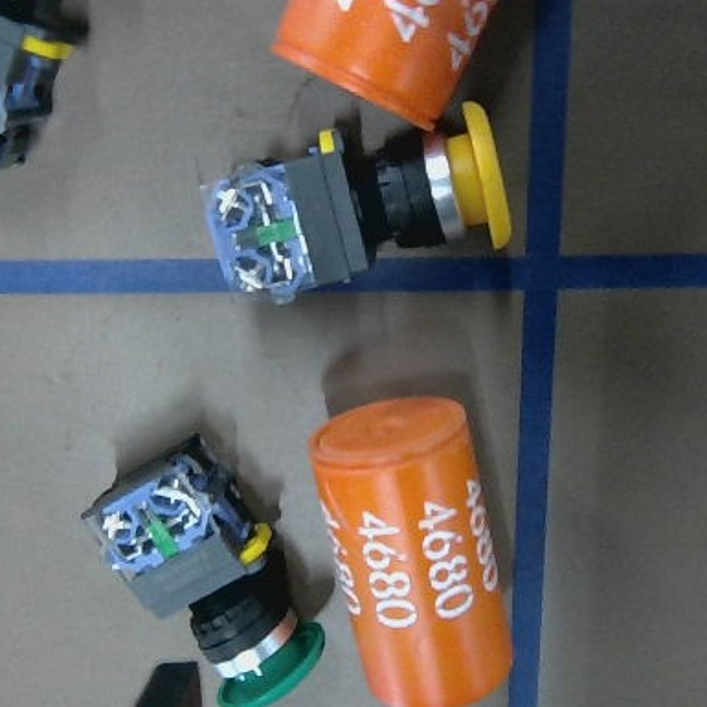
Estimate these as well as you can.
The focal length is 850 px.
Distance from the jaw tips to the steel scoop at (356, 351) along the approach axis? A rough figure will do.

I can't find the steel scoop in this picture.

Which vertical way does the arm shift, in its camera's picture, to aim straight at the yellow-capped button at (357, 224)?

Needs to go up.

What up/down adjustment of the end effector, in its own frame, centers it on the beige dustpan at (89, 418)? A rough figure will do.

I don't see a beige dustpan.

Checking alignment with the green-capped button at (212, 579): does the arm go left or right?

Left!

